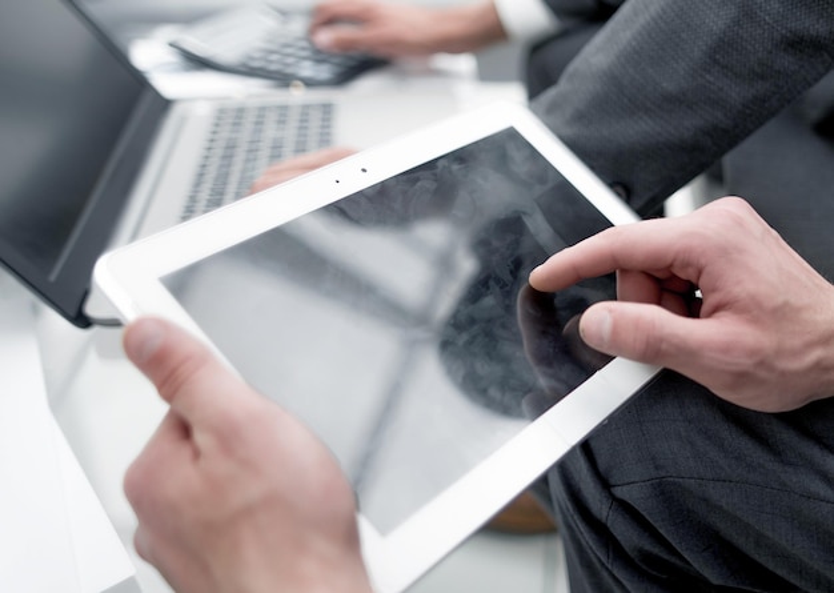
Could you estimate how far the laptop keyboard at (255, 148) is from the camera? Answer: 67.9 cm.
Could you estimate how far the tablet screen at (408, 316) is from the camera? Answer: 46.3 cm.
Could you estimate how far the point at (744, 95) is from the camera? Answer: 58.7 cm.
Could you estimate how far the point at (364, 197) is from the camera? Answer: 49.1 cm.
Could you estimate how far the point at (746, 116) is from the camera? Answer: 59.5 cm.
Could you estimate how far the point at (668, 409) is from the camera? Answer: 50.3 cm.
